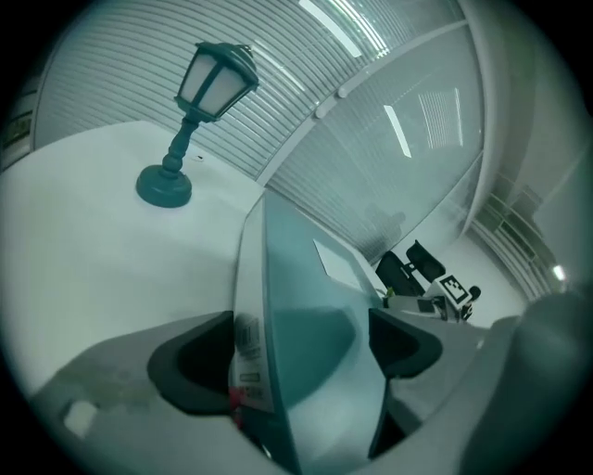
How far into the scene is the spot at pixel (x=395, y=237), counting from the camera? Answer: 0.887 metres
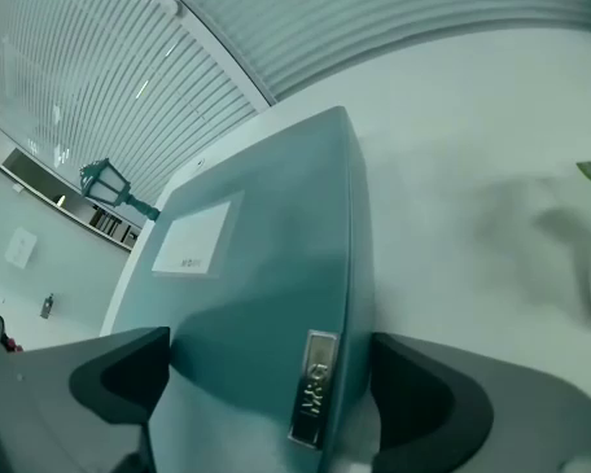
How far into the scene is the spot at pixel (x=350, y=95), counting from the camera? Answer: 0.245 metres
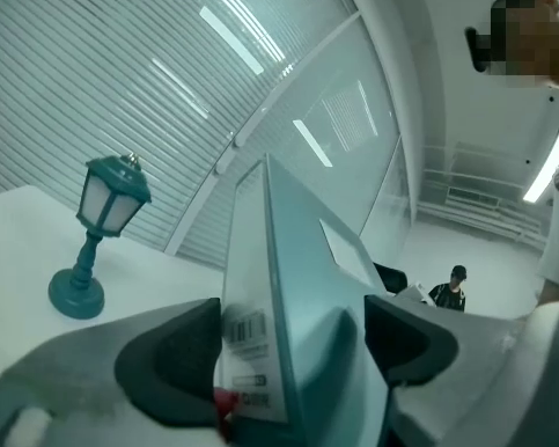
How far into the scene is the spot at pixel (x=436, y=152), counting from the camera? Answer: 1.775 metres
